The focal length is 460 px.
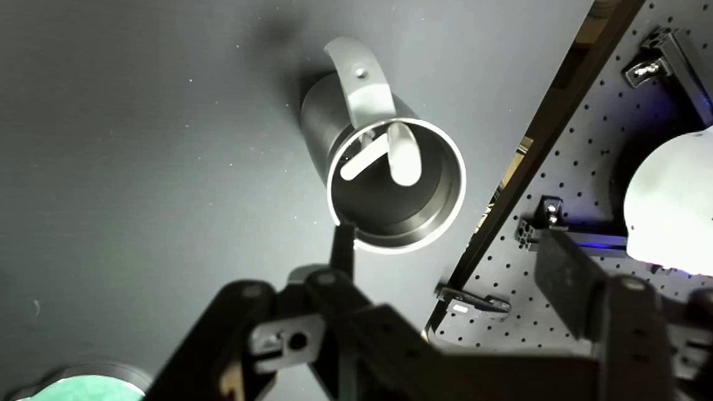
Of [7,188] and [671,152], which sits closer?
[7,188]

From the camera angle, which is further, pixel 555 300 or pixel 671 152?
pixel 671 152

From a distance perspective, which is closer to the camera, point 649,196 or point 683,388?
point 683,388

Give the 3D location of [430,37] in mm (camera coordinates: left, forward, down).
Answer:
(-75, 464, -167)

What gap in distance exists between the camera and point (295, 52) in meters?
0.45

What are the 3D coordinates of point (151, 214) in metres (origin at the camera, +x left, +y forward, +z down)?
(0.215, 0.486, 0.014)

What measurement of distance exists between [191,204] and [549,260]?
0.41 m

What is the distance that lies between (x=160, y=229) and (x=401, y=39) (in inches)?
12.67

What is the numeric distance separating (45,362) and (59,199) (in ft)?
0.67

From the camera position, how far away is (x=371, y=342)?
0.09 m

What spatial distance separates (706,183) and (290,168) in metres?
0.42

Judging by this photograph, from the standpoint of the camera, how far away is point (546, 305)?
61.4 cm

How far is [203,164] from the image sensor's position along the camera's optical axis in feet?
1.56

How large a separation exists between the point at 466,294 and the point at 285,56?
35.7cm

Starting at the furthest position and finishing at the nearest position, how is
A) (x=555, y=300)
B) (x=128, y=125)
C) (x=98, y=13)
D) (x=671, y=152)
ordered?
1. (x=671, y=152)
2. (x=128, y=125)
3. (x=98, y=13)
4. (x=555, y=300)

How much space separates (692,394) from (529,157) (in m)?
0.46

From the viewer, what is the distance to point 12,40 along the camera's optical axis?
41.2 centimetres

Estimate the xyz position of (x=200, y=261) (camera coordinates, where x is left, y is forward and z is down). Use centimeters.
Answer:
(17.4, 51.4, 6.8)

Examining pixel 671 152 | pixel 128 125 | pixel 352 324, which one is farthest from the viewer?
pixel 671 152

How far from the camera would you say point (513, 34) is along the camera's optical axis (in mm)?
476

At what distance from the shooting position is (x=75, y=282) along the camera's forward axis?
500 mm

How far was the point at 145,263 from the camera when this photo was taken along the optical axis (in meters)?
0.51

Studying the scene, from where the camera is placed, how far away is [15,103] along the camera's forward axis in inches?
16.91
